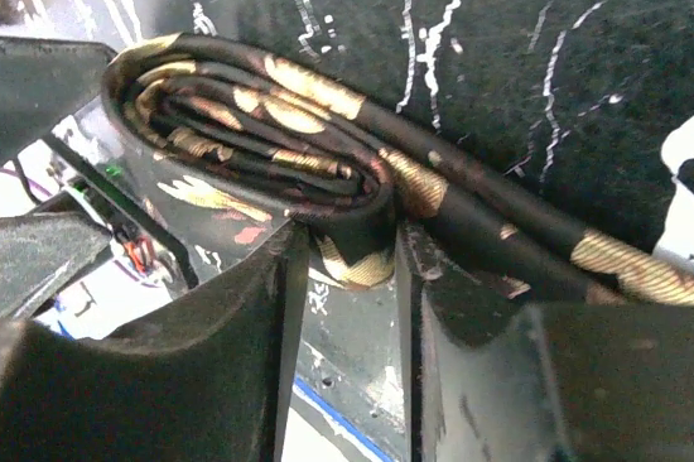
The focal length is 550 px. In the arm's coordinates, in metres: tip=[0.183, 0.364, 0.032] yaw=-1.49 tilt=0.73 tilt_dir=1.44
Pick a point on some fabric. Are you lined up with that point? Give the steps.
Fabric: pixel (297, 152)
Where the gripper would land if lowered straight down: (349, 229)
Offset right in the picture ≈ -0.021 m
Offset up in the picture ≈ 0.014 m
Picture right, in the arm's axes = (cos(yaw), sin(yaw)) = (cos(-1.49), sin(-1.49)) = (0.081, -0.997)
Picture up, in the arm's axes = (-sin(yaw), cos(yaw)) = (0.997, 0.081)
Move = offset right * picture right + offset up * picture up = -0.021 * (0.081, -0.997) + 0.014 * (0.997, 0.081) = (0.012, 0.022) m
Target = tip + move = (0.183, 0.364) + (0.012, 0.022) = (0.195, 0.386) m
Length of the move = sqrt(0.012^2 + 0.022^2) = 0.025 m
Lined up (within 0.02 m)? 0.025 >= 0.02, so no
